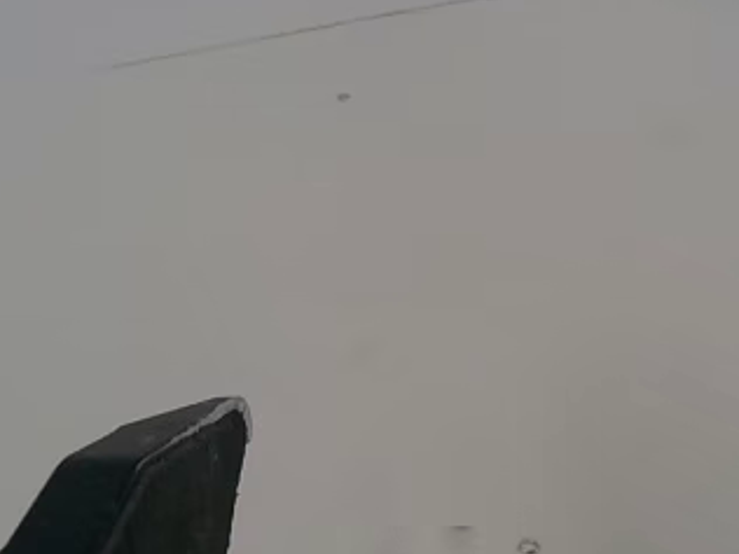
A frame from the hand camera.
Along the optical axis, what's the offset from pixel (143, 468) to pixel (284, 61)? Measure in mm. 233mm
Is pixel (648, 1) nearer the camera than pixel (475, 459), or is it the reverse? Pixel (475, 459)
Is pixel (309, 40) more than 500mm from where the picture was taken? No
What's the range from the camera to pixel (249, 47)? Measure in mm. 319mm
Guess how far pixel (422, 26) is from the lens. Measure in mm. 312mm
